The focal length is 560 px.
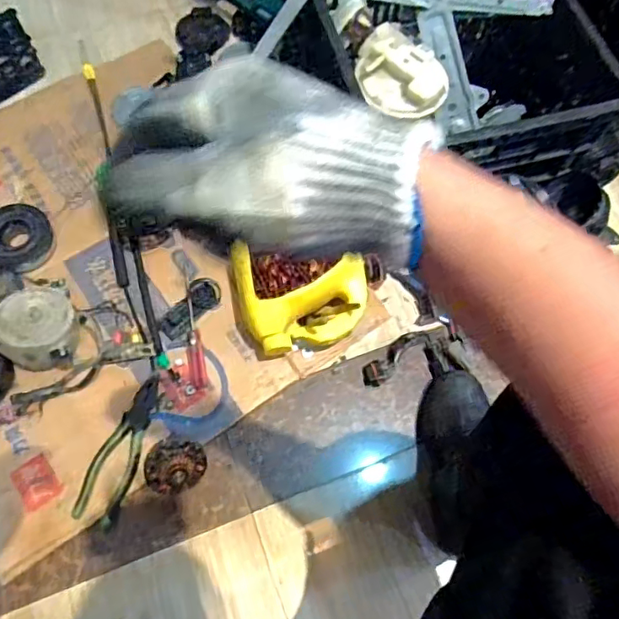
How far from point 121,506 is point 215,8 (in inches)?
36.24

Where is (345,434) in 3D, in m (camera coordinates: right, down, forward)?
(0.051, 0.179, 0.799)

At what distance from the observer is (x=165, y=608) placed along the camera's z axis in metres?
0.694

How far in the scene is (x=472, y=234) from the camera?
20.9 cm

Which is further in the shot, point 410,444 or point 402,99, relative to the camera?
point 410,444

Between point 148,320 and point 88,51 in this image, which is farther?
point 88,51

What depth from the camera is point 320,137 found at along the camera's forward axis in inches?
7.91

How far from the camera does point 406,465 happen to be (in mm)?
785

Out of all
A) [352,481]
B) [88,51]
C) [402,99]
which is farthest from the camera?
[88,51]

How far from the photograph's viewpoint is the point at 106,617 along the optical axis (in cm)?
68.4

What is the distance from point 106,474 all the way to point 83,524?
2.60 inches

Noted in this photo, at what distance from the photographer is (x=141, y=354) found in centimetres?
79.7

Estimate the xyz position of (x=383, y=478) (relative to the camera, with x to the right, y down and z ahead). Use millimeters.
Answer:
(103, 236, 778)

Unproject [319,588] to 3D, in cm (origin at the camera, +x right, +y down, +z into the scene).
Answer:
(1.2, 35.9, 71.8)

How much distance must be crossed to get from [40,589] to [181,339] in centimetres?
36.2

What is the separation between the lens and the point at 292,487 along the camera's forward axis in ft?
2.507

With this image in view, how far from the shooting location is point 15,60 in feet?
3.207

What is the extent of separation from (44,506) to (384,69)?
2.322 ft

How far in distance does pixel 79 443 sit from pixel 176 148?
2.051 feet

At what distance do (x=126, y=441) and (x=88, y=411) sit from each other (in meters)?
0.069

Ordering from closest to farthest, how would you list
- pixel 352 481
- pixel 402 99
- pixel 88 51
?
1. pixel 402 99
2. pixel 352 481
3. pixel 88 51

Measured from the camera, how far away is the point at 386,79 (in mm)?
707

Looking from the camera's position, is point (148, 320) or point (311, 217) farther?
point (148, 320)
